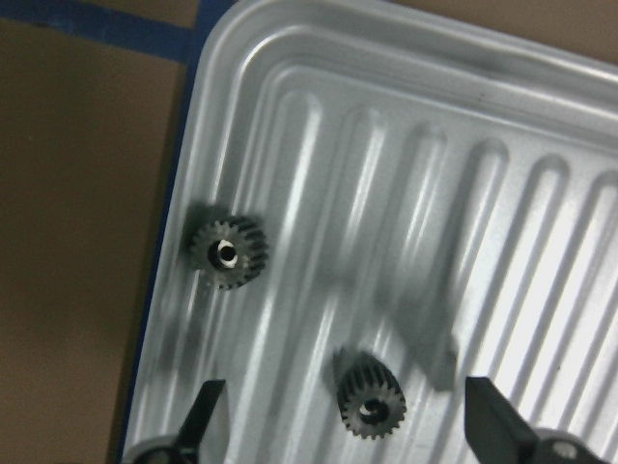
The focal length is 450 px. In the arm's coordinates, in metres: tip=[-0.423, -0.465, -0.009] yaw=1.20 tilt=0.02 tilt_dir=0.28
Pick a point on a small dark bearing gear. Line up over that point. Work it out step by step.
Small dark bearing gear: at (228, 248)
Spot straight below the gripper: (344, 393)
Offset right in the image ≈ -0.036 m
Offset up in the image ≈ 0.056 m
Image right, in the arm's axes = (cos(yaw), sin(yaw)) = (cos(1.20), sin(1.20)) = (0.362, 0.932)
Image up, in the arm's axes = (-sin(yaw), cos(yaw)) = (-0.932, 0.362)
Move = offset right · image right + offset up · image up = -0.036 · (0.362, 0.932) + 0.056 · (-0.932, 0.362) = (-0.065, -0.013) m
New position = tip + move = (-0.423, -0.465) + (-0.065, -0.013) = (-0.488, -0.478) m
Distance to move = √((-0.065)² + (-0.013)²) = 0.066 m
Lined up before the move (within 0.02 m)? 0.066 ≥ 0.02, so no
